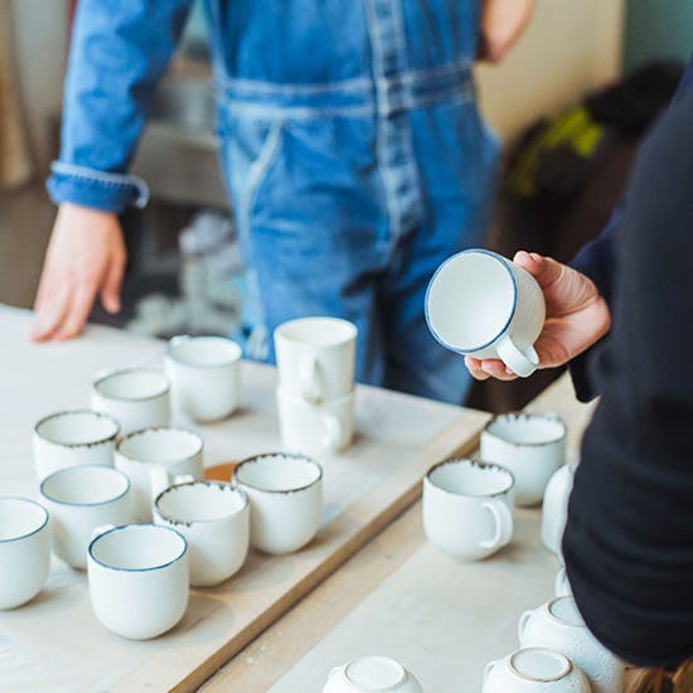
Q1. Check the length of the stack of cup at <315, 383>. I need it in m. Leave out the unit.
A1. 0.13

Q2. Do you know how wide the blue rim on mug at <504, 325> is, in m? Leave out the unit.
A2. 0.09

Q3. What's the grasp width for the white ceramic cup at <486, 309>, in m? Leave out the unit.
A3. 0.09

